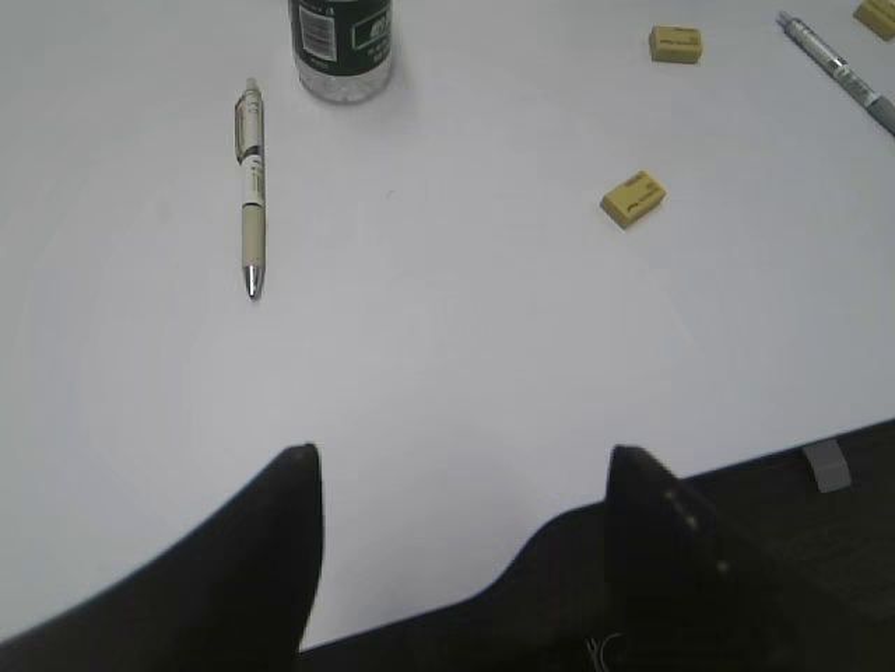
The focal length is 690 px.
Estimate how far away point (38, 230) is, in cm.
36.8
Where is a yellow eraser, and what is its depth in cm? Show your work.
Position in the image: (632, 199)
Edge pixels: (610, 215), (656, 182)
Span in the image = sqrt((656 - 610)**2 + (215 - 182)**2) = 57 px
True span ~ 3.5 cm
Distance from the camera = focal length * true span / span in the image = 690 * 3.5 / 57 = 42.4 cm
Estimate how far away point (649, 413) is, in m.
0.357
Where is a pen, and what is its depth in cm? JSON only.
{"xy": [249, 108], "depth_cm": 40.8}
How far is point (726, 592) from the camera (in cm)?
7.5
